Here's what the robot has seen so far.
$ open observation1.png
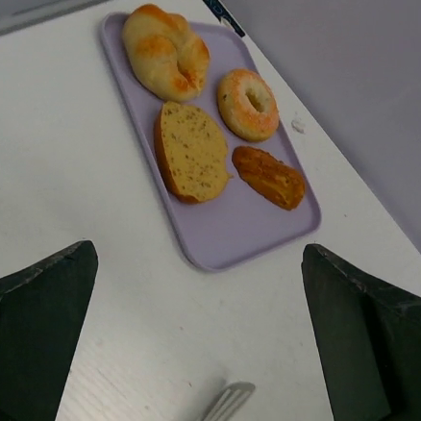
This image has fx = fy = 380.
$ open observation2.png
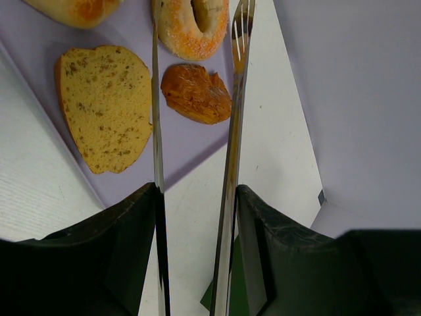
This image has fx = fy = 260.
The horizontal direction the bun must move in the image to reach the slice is left.
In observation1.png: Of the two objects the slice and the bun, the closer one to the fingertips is the slice.
